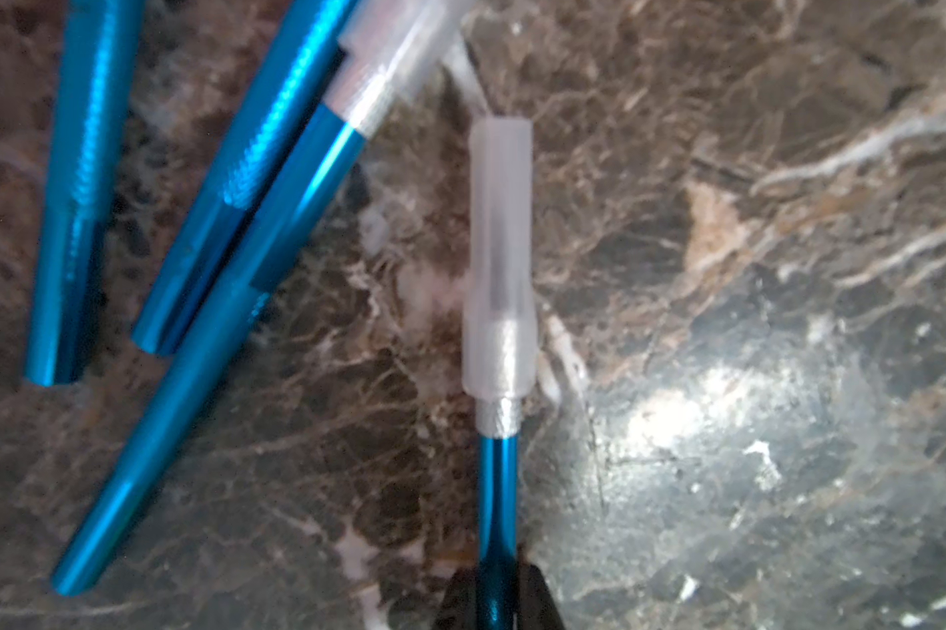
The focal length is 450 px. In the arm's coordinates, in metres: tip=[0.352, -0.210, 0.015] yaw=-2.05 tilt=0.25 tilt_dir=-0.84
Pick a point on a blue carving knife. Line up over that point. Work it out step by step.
Blue carving knife: at (499, 495)
Going straight down, the gripper lands at: (495, 590)
Offset right in the picture ≈ 0.001 m
Offset up in the picture ≈ 0.025 m
Picture right, in the arm's axes = (cos(yaw), sin(yaw)) = (cos(-2.05), sin(-2.05)) = (-0.461, -0.887)
Picture up, in the arm's axes = (-sin(yaw), cos(yaw)) = (0.887, -0.461)
Move = offset right · picture right + offset up · picture up = 0.001 · (-0.461, -0.887) + 0.025 · (0.887, -0.461) = (0.022, -0.012) m
Goal = tip + move = (0.352, -0.210) + (0.022, -0.012) = (0.374, -0.222) m
Length of the move = √(0.022² + (-0.012)²) = 0.025 m
Lined up already (within 0.02 m)? 0.025 ≥ 0.02, so no
